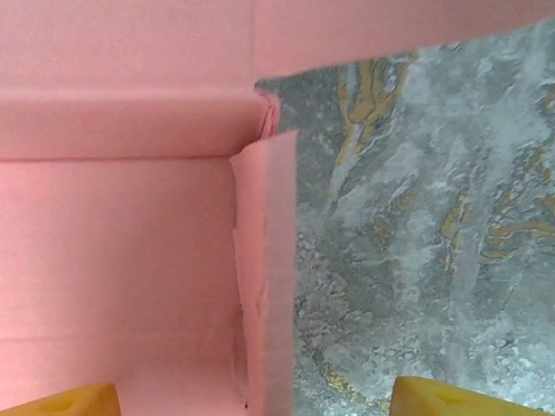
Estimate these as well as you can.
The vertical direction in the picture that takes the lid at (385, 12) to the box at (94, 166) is down.
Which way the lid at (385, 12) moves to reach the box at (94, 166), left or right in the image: left.
